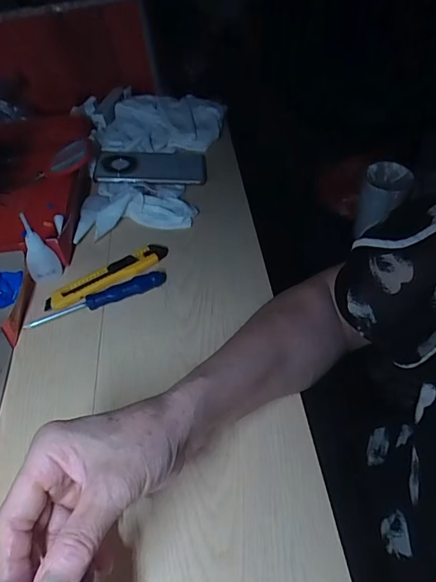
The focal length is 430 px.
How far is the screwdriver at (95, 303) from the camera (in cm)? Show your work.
Opposite edges: (24, 328), (166, 275)
Physical size across the view ~ 17.0 cm
Size in pixels = sqrt((166 - 24)**2 + (328 - 275)**2) = 152 px
Distance from the camera = focal length * physical size / size in pixels = 430 * 17.0 / 152 = 48.1 cm
